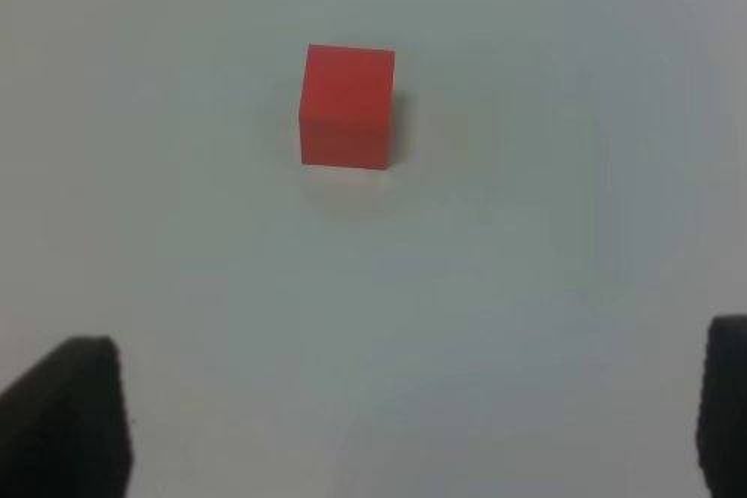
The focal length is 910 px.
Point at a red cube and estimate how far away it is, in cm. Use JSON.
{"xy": [347, 104], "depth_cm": 39.5}
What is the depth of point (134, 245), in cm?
39.0
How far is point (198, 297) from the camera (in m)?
0.376
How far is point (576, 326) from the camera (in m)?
0.373
